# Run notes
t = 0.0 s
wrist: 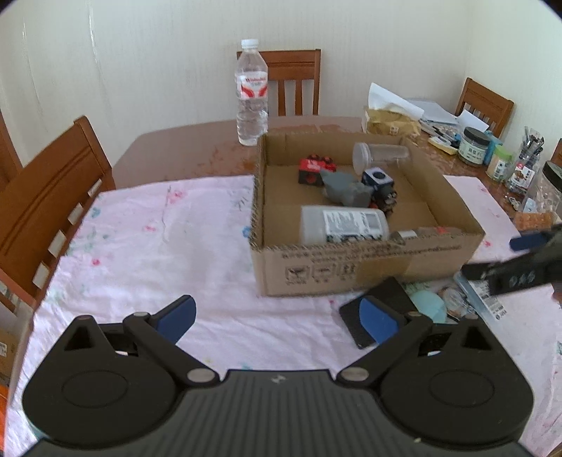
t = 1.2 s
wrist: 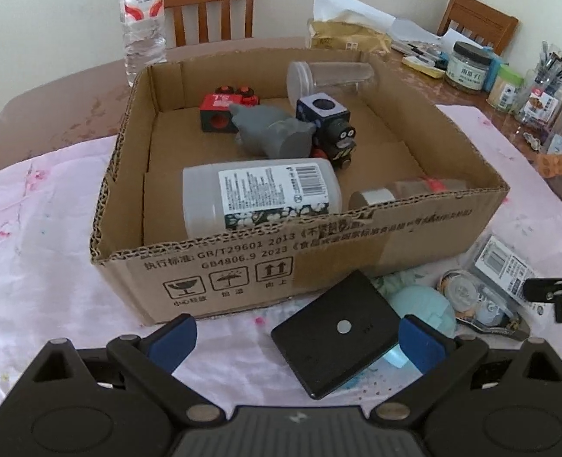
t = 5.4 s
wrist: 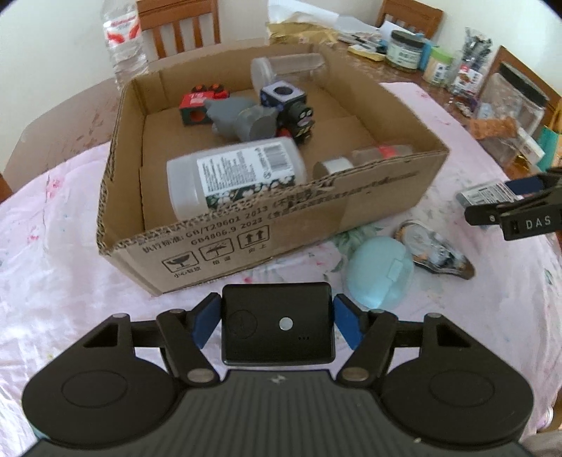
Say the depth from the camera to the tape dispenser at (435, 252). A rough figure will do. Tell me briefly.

Somewhere near 196 millimeters.

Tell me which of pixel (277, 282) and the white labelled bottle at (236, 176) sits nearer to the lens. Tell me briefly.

Looks like the white labelled bottle at (236, 176).

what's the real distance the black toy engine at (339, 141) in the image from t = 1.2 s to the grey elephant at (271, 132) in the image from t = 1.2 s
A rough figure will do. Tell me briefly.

Somewhere around 50 millimeters.

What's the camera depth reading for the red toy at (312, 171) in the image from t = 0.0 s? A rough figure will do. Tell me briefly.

I'd say 358 millimeters.

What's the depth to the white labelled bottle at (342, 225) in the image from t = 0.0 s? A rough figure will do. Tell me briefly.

Somewhere near 233 millimeters.

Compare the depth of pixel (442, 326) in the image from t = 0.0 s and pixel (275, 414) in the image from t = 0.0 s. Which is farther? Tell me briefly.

Pixel (442, 326) in the image from t = 0.0 s.

